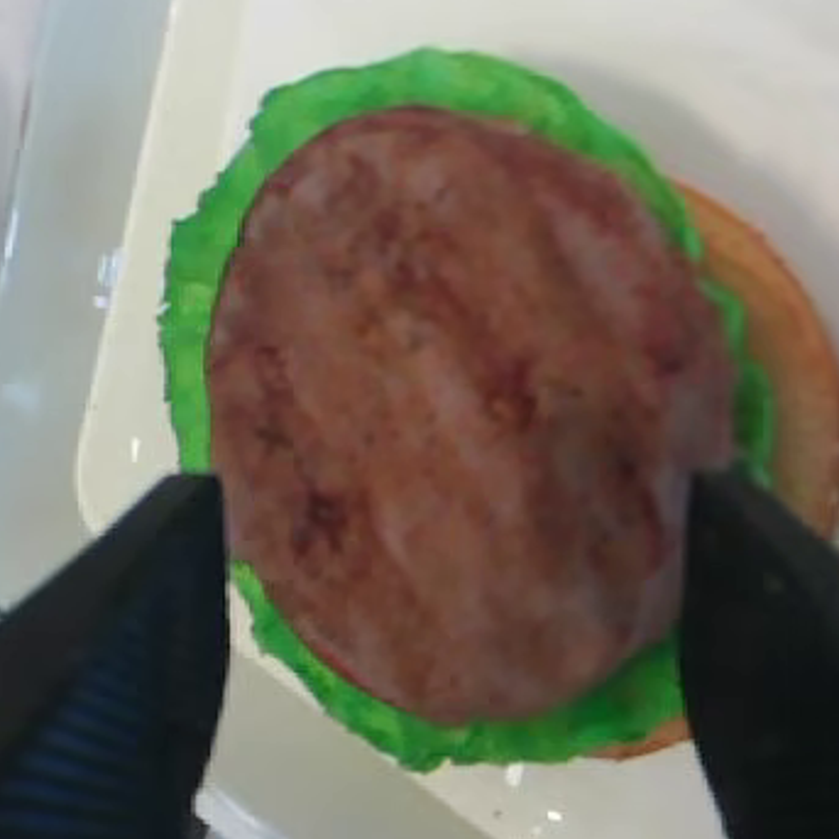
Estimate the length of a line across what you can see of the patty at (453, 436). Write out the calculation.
Physical span ≈ 8.4 cm
Opposite edges: (366, 690), (554, 144)
Apparent span = √((554 − 366)² + (690 − 144)²) = 577 px
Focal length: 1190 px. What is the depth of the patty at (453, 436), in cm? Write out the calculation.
Depth = focal length × physical span ÷ apparent span = 1190 × 8.4 ÷ 577 = 17.3 cm
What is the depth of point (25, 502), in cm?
27.3
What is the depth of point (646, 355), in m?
0.151
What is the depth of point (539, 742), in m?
0.189
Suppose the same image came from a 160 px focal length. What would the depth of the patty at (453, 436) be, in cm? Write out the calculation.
Depth = focal length × physical span ÷ apparent span = 160 × 8.4 ÷ 577 = 2.3 cm
